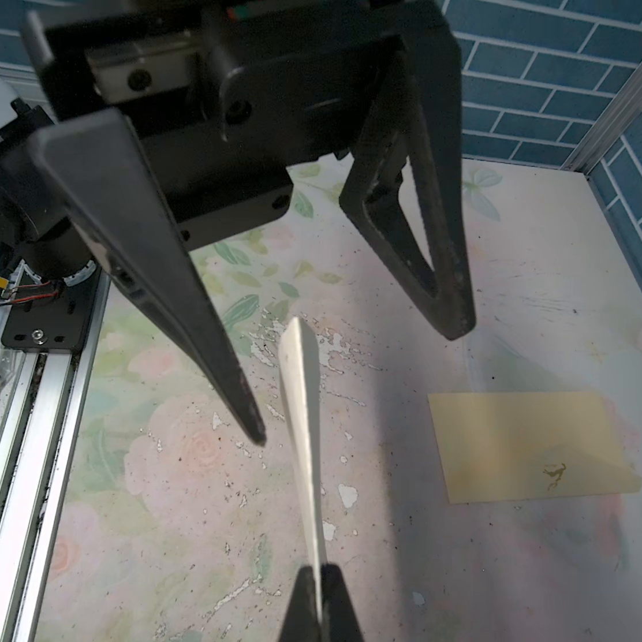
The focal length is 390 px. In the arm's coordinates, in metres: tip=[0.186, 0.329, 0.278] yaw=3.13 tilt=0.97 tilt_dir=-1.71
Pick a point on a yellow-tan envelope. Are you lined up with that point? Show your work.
Yellow-tan envelope: at (524, 443)
Spot straight below the gripper: (252, 586)
Gap right in the picture ≈ 0.285 m
Gap up in the picture ≈ 0.128 m
Picture right, in the arm's axes = (cos(yaw), sin(yaw)) = (cos(3.13), sin(3.13)) = (-1.000, 0.012)
Picture up, in the arm's axes = (-sin(yaw), cos(yaw)) = (-0.012, -1.000)
Move = gap right * picture right + gap up * picture up = 0.285 * (-1.000, 0.012) + 0.128 * (-0.012, -1.000) = (-0.287, -0.125) m
Goal = tip + move = (0.186, 0.329) + (-0.287, -0.125) = (-0.101, 0.204) m
Length of the move = sqrt((-0.287)^2 + (-0.125)^2) = 0.313 m
Lined up (within 0.02 m)? 0.313 >= 0.02, so no
